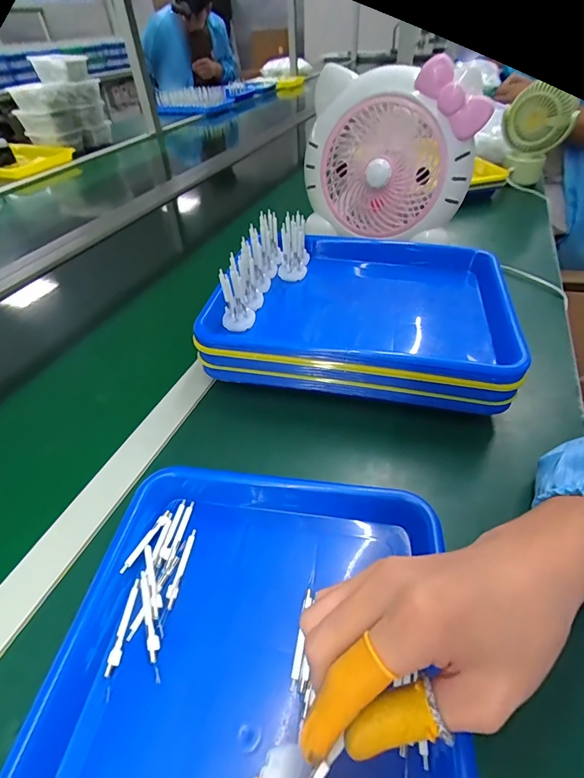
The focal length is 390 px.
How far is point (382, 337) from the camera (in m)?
0.432
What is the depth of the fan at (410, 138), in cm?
57.1
